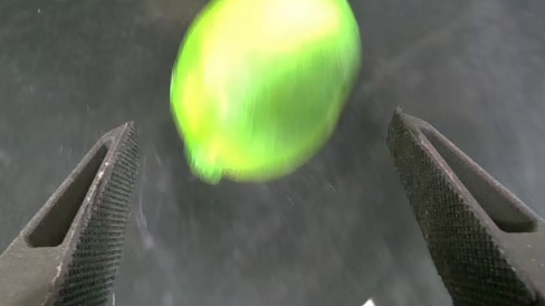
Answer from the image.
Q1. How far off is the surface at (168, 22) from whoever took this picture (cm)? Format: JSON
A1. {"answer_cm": 15.1}

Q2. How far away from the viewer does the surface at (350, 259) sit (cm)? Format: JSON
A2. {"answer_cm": 21.1}

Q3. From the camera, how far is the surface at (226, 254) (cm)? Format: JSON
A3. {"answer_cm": 17.8}

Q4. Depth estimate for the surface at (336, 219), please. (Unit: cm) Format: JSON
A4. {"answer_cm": 20.4}

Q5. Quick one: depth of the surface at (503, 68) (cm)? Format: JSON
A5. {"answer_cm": 23.3}

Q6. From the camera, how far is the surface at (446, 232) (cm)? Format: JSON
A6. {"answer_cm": 9.7}

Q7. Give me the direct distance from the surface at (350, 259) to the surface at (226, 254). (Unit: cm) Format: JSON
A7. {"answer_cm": 7.5}

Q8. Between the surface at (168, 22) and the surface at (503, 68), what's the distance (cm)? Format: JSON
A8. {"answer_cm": 20.3}

